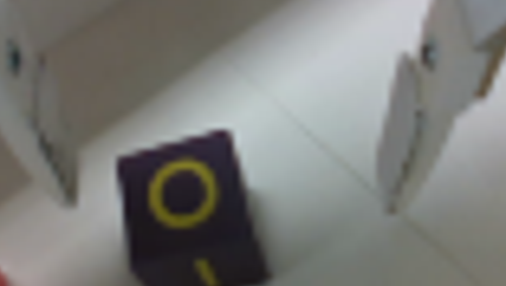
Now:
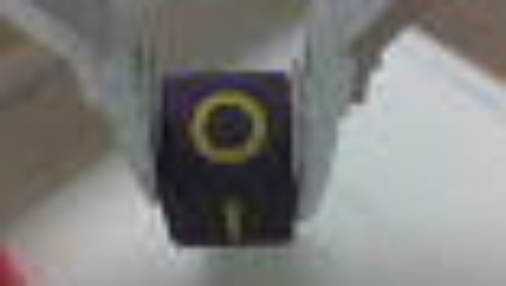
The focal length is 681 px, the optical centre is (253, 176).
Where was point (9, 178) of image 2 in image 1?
[4, 154]
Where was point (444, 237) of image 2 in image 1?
[466, 219]
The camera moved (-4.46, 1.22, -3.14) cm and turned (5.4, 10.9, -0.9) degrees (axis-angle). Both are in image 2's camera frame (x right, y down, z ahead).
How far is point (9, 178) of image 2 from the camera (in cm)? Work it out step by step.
In image 1: (4, 154)
Lens distortion: small
Corrected for the turn = (4, 154) rotated by (-5.4, -10.9, 0.9) degrees = (-157, 214)
Disparity in x = -157 - 9 = -166 px
Pixels from centre = -157 - 253 = -410 px
Depth = (focal length * move right - pixels from centre * move ahead) / disparity = (681 * (-4.46) - (-410) * (-3.14)) / (-166) = (-3037.26 - 1287.4) / (-166) = -4324.66 / (-166) = 26.1 cm
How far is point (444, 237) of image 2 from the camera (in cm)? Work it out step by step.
In image 1: (466, 219)
Lens distortion: small
Corrected for the turn = (466, 219) rotated by (-5.4, -10.9, 0.9) degrees = (330, 283)
Disparity in x = 330 - 444 = -114 px
Pixels from centre = 330 - 253 = 77 px
Depth = (focal length * move right - pixels from centre * move ahead) / disparity = (681 * (-4.46) - 77 * (-3.14)) / (-114) = (-3037.26 - (-241.78)) / (-114) = -2795.48 / (-114) = 24.5 cm
